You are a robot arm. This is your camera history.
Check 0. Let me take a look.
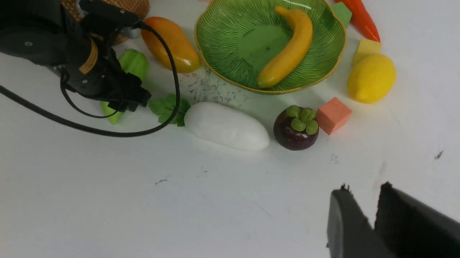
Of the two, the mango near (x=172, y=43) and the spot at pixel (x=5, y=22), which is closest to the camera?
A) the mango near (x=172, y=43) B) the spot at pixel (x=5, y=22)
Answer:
B
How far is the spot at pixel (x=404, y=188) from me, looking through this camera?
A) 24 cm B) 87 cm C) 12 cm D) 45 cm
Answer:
D
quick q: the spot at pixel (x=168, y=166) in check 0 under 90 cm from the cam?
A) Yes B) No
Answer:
A
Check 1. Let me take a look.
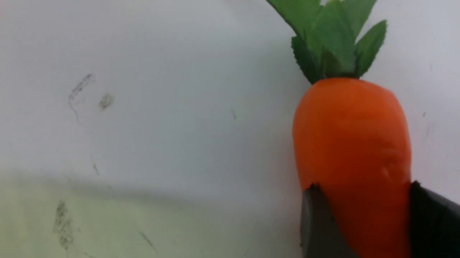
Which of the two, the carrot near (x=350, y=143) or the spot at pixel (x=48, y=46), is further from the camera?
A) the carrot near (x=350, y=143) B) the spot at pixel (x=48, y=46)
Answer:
B
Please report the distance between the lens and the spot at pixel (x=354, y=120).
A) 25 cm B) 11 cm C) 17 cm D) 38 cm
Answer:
B
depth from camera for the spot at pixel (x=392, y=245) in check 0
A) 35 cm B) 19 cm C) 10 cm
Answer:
C
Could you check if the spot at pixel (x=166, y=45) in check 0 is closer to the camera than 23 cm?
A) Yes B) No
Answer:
B
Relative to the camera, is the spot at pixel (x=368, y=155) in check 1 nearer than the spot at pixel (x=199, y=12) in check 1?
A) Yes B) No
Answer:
A
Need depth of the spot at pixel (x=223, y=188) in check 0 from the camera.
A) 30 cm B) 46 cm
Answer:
B
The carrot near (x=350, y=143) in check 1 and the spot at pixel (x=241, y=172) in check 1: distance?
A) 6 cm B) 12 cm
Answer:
A
